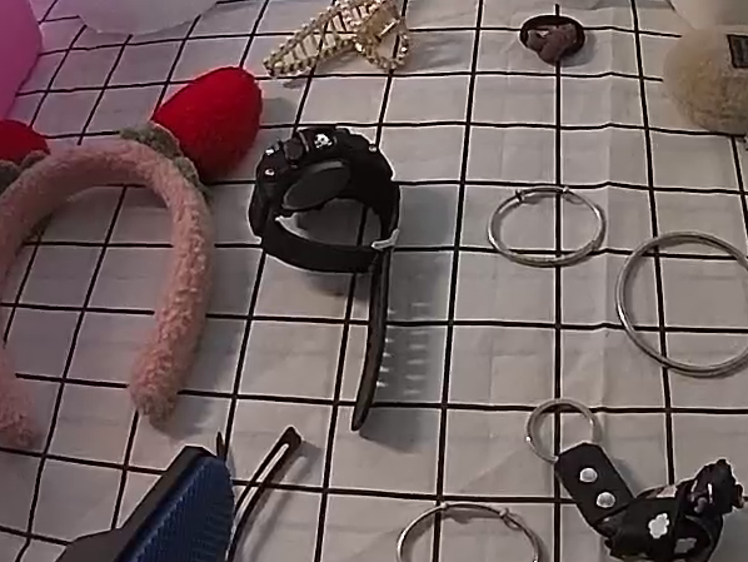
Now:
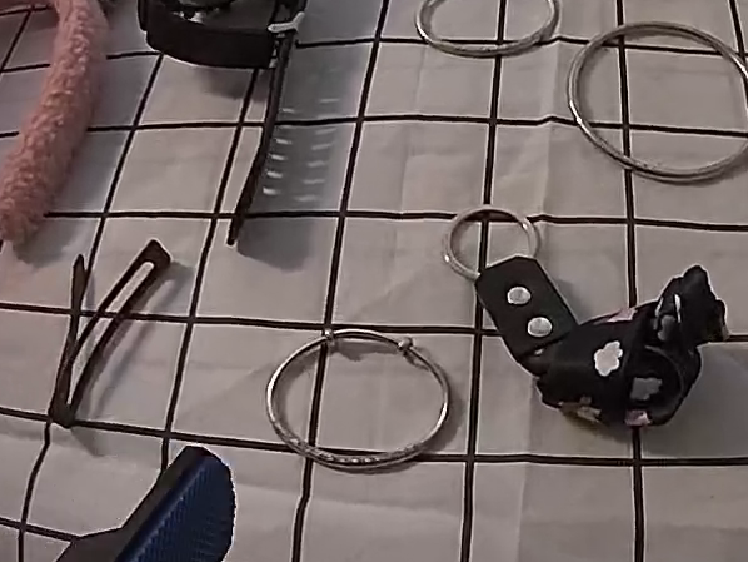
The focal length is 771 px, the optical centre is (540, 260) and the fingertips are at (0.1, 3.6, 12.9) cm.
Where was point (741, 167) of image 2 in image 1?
out of view
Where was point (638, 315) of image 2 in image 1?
[678, 492]
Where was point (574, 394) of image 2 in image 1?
[634, 551]
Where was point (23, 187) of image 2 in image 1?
[163, 373]
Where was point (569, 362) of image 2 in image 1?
[630, 528]
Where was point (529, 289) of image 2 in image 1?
[596, 469]
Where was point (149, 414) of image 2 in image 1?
out of view
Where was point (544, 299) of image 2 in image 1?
[607, 477]
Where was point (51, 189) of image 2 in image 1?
[183, 372]
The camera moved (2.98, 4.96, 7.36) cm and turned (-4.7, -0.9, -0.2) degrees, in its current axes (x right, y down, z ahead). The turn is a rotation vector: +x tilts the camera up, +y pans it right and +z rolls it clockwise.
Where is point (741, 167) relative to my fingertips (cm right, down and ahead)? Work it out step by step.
In image 1: out of view, so can't triangulate
Depth by eye ≈ 26.0 cm
Right of the camera ≈ 7.0 cm
Down from the camera ≈ -3.2 cm
Offset = (right, down, depth) - fingertips = (7.0, -3.2, 26.0) - (0.1, 3.6, 12.9) = (6.9, -6.8, 13.1) cm
Would the fingertips close on that exact spot? no
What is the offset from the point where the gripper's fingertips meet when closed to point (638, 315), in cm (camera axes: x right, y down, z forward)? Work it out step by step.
In image 1: (678, 492)
Lens distortion: too large to triangulate
Depth by eye ≈ 20.8 cm
Right of the camera = (x - centre x) × depth / focal length = (638 - 540) × 20.8 / 771 = 2.6 cm
Down from the camera = (y - centre y) × depth / focal length = (315 - 260) × 20.8 / 771 = 1.5 cm
Offset = (right, down, depth) - fingertips = (2.6, 1.5, 20.8) - (0.1, 3.6, 12.9) = (2.5, -2.1, 7.9) cm
Would the fingertips close on that exact spot? no
